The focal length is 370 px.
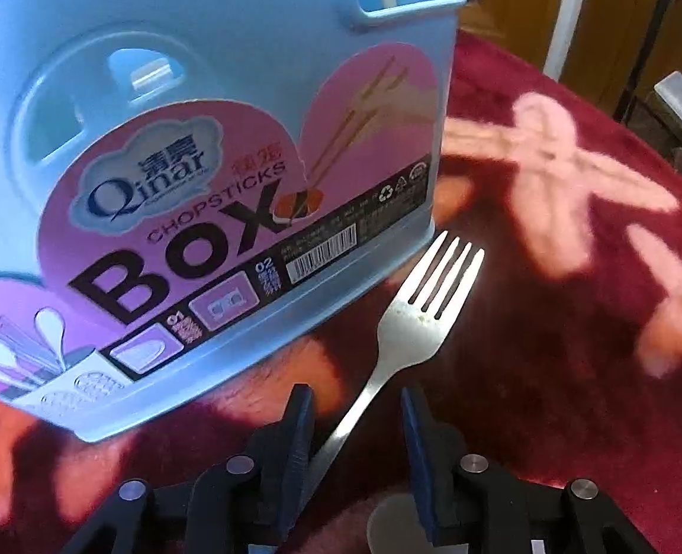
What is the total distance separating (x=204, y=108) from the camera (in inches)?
2.30

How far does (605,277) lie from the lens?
0.436 ft

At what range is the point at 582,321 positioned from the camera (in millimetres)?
123

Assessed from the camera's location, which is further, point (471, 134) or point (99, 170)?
point (471, 134)

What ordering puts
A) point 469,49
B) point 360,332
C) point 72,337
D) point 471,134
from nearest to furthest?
point 72,337, point 360,332, point 471,134, point 469,49

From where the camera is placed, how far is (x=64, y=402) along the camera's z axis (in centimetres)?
9.2

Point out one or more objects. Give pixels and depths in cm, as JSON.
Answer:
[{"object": "red flowered cloth", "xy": [576, 369], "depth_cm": 11.3}, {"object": "steel fork", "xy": [422, 304], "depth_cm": 13.4}]

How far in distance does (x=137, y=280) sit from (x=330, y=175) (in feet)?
0.179

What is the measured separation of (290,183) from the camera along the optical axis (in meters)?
0.086

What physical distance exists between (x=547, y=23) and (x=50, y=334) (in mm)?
1640

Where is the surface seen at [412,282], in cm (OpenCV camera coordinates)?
(2.8, 0.2, 14.1)

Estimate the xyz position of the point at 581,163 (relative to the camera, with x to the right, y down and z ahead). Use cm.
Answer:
(14.3, -7.1, 17.8)

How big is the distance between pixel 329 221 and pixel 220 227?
34mm

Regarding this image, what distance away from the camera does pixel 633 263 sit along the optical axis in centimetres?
13.6

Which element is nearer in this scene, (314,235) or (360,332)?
(314,235)

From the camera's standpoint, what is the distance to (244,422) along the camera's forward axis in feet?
0.380

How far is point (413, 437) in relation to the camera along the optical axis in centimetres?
8.8

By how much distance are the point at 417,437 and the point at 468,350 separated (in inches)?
1.87
